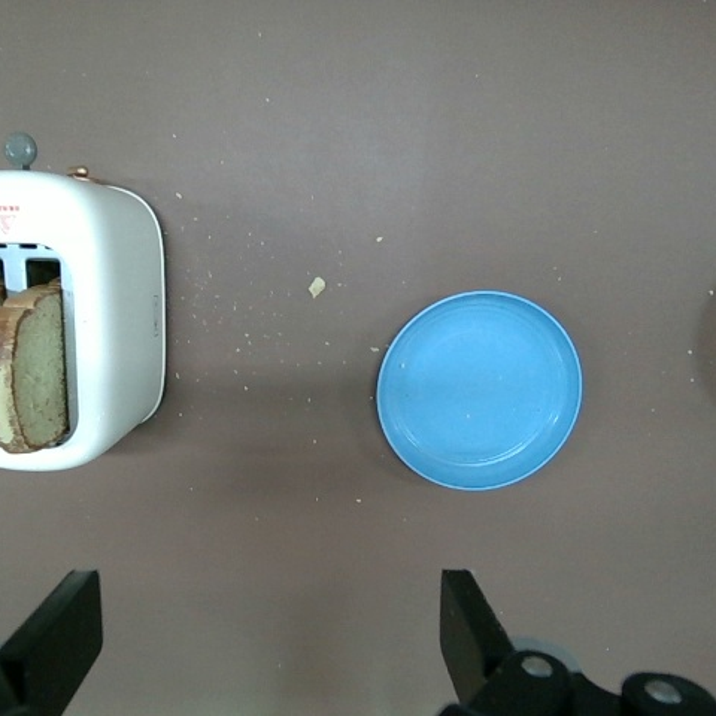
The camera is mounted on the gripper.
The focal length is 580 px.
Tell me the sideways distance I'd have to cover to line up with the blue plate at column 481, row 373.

right by 17.9cm

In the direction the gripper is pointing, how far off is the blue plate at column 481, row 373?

roughly 41.0cm

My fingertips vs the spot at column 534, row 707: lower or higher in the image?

higher

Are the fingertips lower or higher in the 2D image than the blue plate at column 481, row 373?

lower

